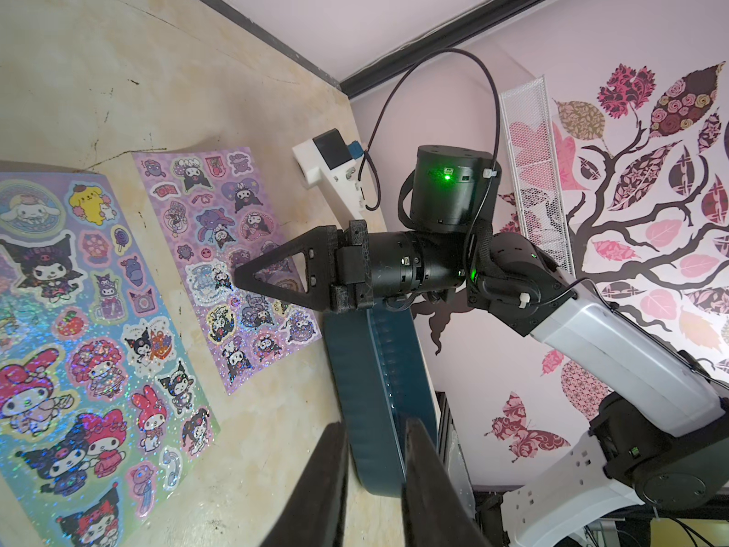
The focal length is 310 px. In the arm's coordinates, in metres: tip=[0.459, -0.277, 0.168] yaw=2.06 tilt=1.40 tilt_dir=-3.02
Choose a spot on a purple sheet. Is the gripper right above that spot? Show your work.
Purple sheet: pixel (213, 225)
Where the gripper would land: (94, 475)
Gap right in the picture ≈ 0.000 m
Gap up in the picture ≈ 0.157 m
Picture right, in the arm's axes = (cos(yaw), sin(yaw)) = (cos(2.06), sin(2.06)) = (-0.470, 0.883)
Picture up, in the arm's axes = (-sin(yaw), cos(yaw)) = (-0.883, -0.470)
Move = gap right · picture right + gap up · picture up = 0.000 · (-0.470, 0.883) + 0.157 · (-0.883, -0.470) = (-0.139, -0.074) m
New position = tip + move = (0.459, -0.277) + (-0.139, -0.074) = (0.320, -0.351) m
Distance to move = √((-0.139)² + (-0.074)²) = 0.157 m
Lined up (within 0.02 m)? 0.157 ≥ 0.02, so no
